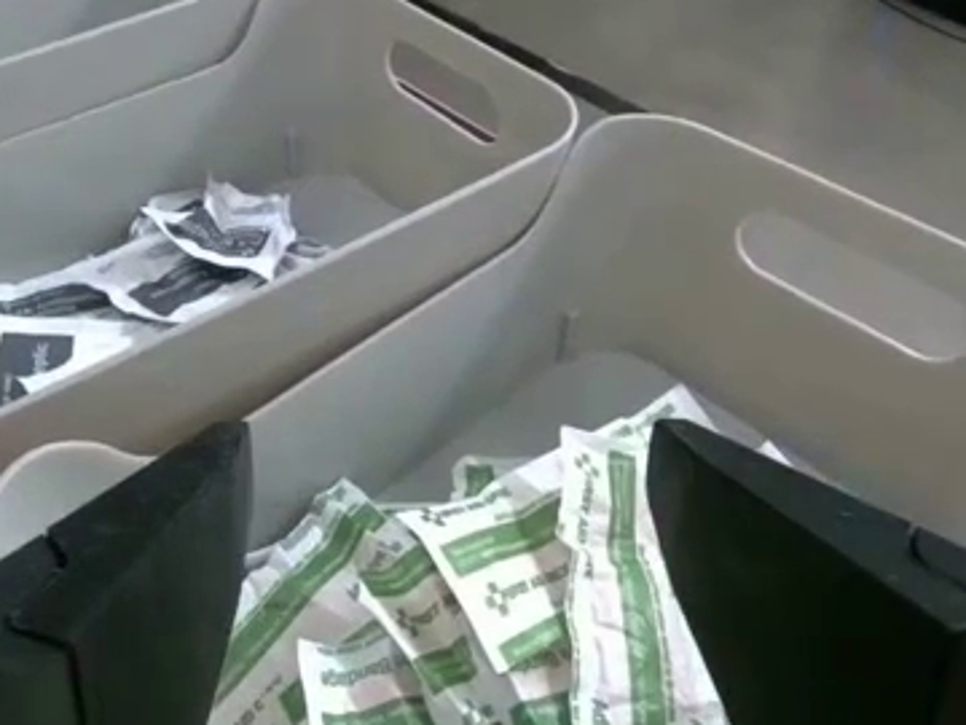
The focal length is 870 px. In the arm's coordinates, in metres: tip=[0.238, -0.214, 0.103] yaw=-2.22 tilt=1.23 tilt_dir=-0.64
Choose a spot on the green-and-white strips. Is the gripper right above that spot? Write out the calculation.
Green-and-white strips: at (500, 586)
Where the gripper would land: (458, 690)
Error right in the image ≈ 0.009 m
Error up in the image ≈ 0.018 m
Image right, in the arm's axes = (cos(yaw), sin(yaw)) = (cos(-2.22), sin(-2.22)) = (-0.605, -0.797)
Image up, in the arm's axes = (-sin(yaw), cos(yaw)) = (0.797, -0.605)
Move = error right × image right + error up × image up = 0.009 × (-0.605, -0.797) + 0.018 × (0.797, -0.605) = (0.009, -0.018) m
Goal = tip + move = (0.238, -0.214) + (0.009, -0.018) = (0.247, -0.232) m
Distance to move = √(0.009² + (-0.018)²) = 0.02012 m
Lined up (within 0.02 m)? 0.02012 ≥ 0.02, so no
